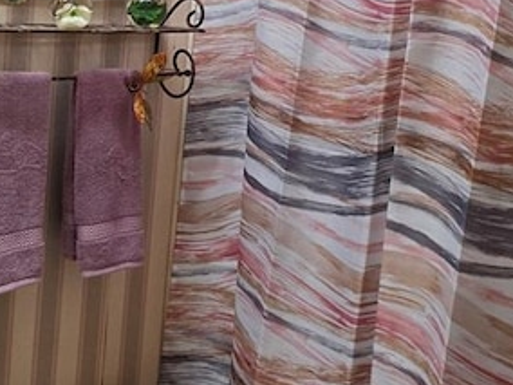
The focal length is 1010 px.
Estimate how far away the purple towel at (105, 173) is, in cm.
191.1
